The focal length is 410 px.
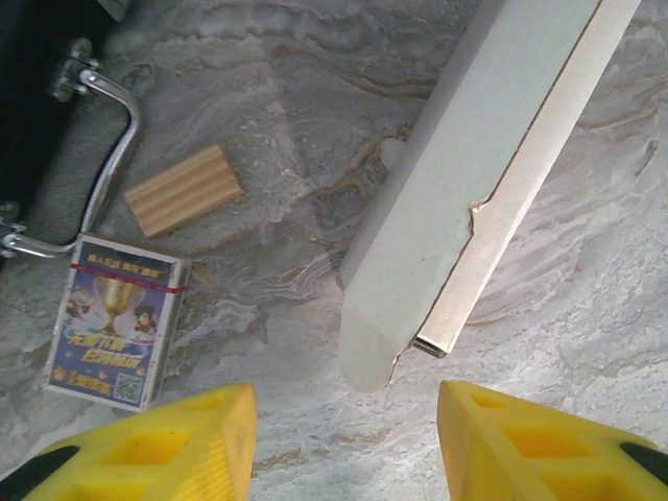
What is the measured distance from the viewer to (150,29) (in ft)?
0.800

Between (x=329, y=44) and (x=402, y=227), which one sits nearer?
(x=402, y=227)

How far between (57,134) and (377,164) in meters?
0.183

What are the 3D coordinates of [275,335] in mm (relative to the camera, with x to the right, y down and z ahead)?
(-38, 50, 242)

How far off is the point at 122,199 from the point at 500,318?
235 millimetres

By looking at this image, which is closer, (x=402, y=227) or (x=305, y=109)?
(x=402, y=227)

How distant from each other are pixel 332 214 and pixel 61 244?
0.512 feet

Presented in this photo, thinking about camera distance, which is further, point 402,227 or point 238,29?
point 238,29

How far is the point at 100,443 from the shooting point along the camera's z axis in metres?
0.065

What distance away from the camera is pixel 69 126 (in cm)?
24.3

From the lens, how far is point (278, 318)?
242 mm

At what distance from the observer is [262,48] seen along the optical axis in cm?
24.3

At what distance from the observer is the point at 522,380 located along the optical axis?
0.240 meters

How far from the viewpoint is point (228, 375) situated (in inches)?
9.51

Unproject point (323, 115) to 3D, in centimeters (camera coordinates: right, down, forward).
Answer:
(-1.0, -8.0, 24.3)

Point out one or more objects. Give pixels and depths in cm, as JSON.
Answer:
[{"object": "ribbed wooden block", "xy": [185, 190], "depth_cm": 22.8}, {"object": "small printed card pack", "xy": [113, 323], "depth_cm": 22.4}]

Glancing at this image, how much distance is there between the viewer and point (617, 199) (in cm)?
24.1

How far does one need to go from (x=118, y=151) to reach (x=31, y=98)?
0.149 ft
